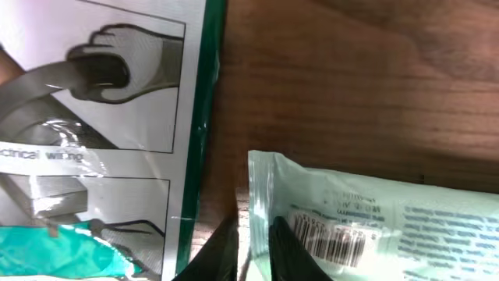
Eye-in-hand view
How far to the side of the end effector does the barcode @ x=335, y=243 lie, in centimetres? 3.0 to the right
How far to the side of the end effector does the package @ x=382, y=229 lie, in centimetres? 4.6 to the right
